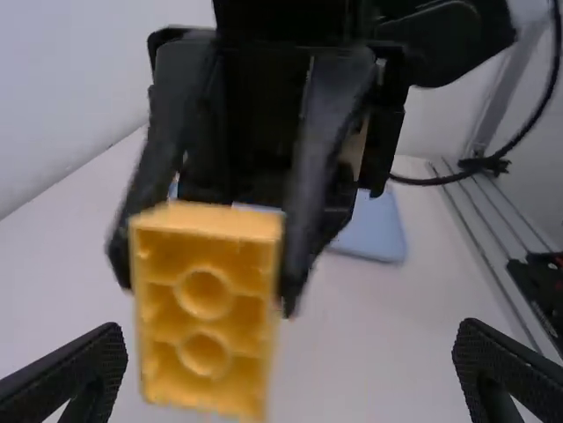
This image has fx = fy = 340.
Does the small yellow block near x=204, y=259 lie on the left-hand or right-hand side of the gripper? left
